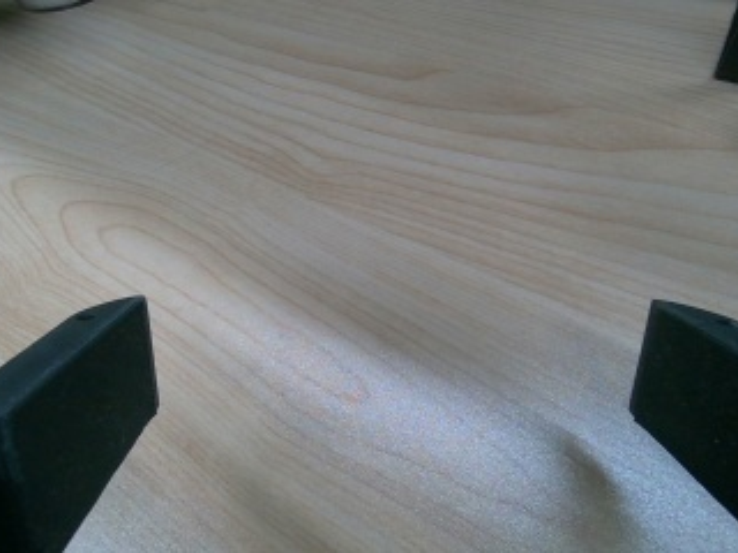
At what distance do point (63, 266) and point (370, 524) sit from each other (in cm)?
17.9

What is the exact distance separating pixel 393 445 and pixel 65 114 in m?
0.29

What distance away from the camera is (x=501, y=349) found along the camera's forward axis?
7.33 inches

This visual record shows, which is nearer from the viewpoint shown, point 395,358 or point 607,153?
point 395,358

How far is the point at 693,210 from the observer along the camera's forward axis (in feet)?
0.72

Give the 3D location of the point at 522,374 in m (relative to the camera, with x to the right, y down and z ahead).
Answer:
(0.054, 0.035, 0.179)

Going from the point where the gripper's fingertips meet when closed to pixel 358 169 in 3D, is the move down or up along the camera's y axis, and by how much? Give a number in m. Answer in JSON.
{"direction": "up", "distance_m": 0.060}

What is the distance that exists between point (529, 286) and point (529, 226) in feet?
0.11

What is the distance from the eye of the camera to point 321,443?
168mm

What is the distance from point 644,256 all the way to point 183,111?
257mm

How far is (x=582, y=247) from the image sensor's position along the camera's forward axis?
0.699ft

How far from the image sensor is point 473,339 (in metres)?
0.19

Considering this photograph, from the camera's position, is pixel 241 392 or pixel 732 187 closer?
pixel 241 392

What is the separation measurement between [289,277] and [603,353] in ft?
0.41

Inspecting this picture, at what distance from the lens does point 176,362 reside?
191 millimetres

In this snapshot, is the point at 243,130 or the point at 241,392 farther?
the point at 243,130

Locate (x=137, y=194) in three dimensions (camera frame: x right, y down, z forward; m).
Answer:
(-0.120, -0.042, 0.253)

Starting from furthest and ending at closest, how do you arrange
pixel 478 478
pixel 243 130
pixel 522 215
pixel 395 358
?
1. pixel 243 130
2. pixel 522 215
3. pixel 395 358
4. pixel 478 478

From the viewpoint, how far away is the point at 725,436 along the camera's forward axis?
8.1 cm

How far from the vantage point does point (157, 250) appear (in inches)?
8.97

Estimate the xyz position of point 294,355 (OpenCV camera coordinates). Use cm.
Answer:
(-2.9, 3.0, 19.0)

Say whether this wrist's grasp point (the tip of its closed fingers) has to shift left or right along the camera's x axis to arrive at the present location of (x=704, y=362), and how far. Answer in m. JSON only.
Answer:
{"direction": "right", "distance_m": 0.051}

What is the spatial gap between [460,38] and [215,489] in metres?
0.30

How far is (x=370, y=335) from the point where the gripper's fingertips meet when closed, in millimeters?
82

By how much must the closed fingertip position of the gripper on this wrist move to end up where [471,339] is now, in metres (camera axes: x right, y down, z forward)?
(0.034, 0.017, 0.077)

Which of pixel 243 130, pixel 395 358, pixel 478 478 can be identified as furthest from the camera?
pixel 243 130

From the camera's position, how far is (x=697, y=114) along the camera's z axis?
26.1 centimetres
